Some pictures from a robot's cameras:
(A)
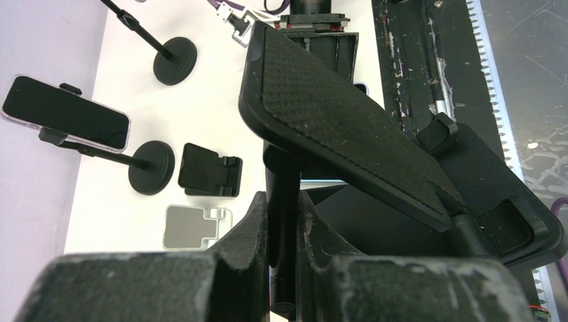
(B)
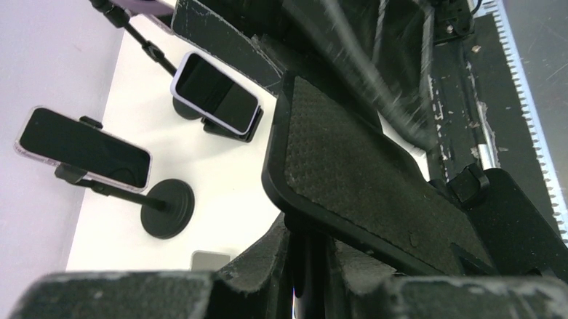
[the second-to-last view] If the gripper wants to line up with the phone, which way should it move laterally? left
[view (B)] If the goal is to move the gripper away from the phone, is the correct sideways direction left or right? right
